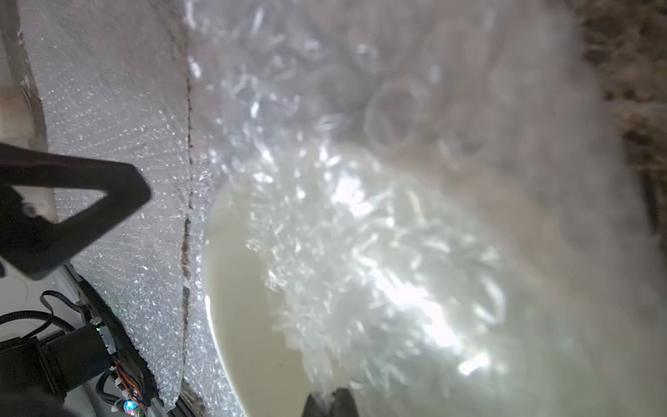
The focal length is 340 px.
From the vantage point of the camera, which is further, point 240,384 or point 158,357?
point 158,357

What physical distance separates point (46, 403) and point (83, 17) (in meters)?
0.279

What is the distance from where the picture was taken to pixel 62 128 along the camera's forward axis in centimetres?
35.4

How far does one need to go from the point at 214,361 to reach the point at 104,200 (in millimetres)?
184

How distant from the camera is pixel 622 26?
8.3 cm

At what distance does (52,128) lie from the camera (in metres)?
0.375

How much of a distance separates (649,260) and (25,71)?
1.953ft

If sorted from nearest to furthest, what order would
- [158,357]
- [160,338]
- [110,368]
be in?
[160,338], [158,357], [110,368]

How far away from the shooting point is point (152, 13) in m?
0.201

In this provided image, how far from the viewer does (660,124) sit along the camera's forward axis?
0.271ft

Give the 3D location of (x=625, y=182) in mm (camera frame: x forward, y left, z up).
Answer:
(89, -76, 6)

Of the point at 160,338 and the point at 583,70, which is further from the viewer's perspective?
the point at 160,338

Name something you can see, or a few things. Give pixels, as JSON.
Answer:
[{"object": "bubble wrap", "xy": [370, 256]}]

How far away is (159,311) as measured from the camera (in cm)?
31.8

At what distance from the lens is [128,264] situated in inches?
13.30

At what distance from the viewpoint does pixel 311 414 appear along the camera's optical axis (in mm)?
80

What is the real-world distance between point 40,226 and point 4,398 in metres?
0.097

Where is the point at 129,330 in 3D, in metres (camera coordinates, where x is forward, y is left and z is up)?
(0.400, 0.247, -0.138)
